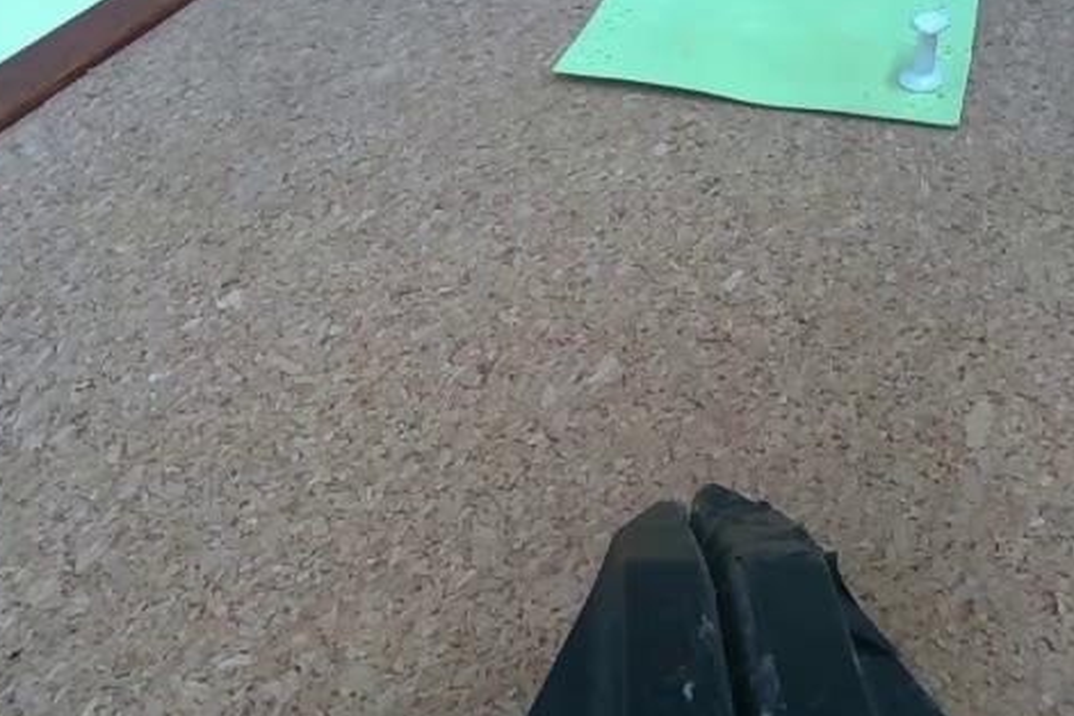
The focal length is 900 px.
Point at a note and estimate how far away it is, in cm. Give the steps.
Pixel: (771, 39)
Opposite edges: (596, 8), (972, 51)
Apparent size = sqrt((972 - 596)**2 + (51 - 8)**2) = 378 px
Actual size ~ 7.6 cm
Distance = focal length * actual size / apparent size = 900 * 7.6 / 378 = 18.1 cm
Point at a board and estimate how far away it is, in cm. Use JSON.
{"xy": [347, 354], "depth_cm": 12.9}
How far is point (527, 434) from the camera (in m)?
0.12
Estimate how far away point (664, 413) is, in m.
0.12
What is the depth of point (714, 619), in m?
0.07
